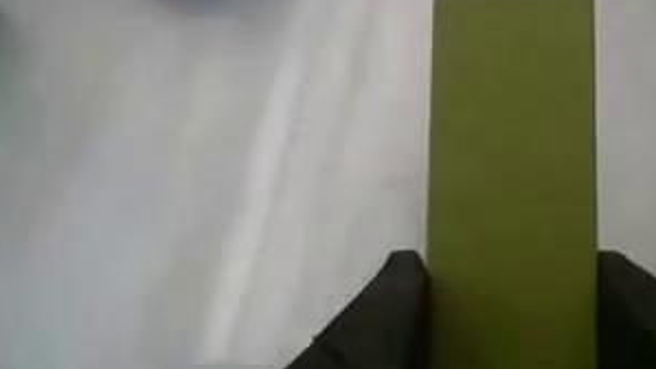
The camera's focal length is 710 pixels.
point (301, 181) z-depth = 6 in
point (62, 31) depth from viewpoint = 7 in
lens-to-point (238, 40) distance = 7 in
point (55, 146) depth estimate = 7 in
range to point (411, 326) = 3 in
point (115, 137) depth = 7 in
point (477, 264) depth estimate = 4 in
